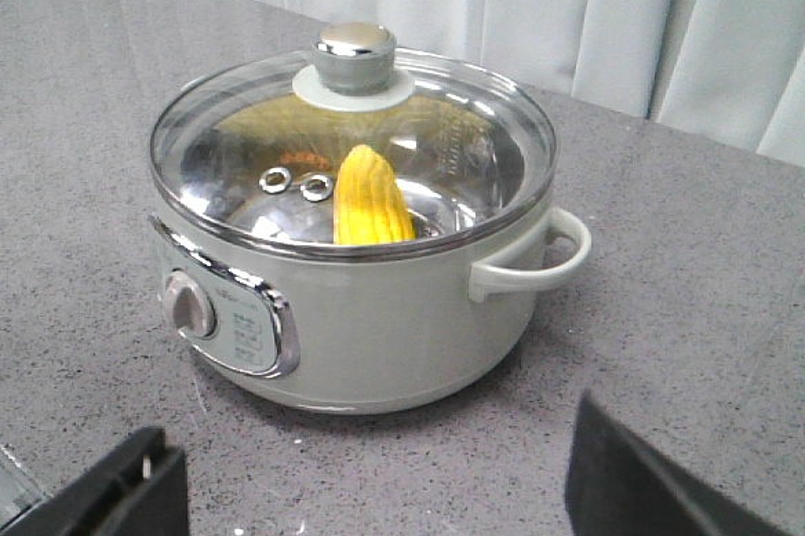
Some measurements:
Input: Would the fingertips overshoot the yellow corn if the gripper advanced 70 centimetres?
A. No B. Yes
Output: B
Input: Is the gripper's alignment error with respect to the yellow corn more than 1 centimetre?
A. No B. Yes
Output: B
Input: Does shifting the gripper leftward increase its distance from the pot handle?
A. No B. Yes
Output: B
